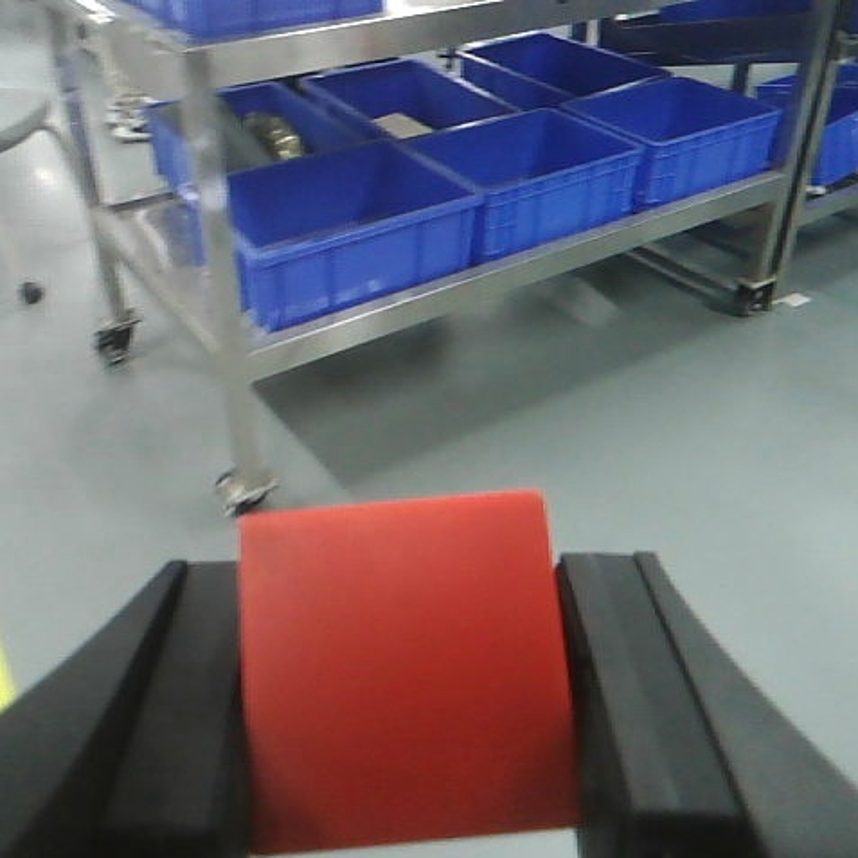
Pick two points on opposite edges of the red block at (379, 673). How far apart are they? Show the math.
Real span: about 3.4 cm
Endpoints: (243, 685), (564, 658)
Span in the image = sqrt((564 - 243)^2 + (685 - 658)^2) = 322 px
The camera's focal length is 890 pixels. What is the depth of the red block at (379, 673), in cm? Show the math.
Distance from the camera = focal length * real span / span in the image = 890 * 3.4 / 322 = 9.4 cm
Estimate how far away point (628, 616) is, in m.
0.10
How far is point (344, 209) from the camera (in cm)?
182.2
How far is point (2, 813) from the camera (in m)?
0.06
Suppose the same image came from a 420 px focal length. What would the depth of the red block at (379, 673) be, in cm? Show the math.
Distance from the camera = focal length * real span / span in the image = 420 * 3.4 / 322 = 4.4 cm
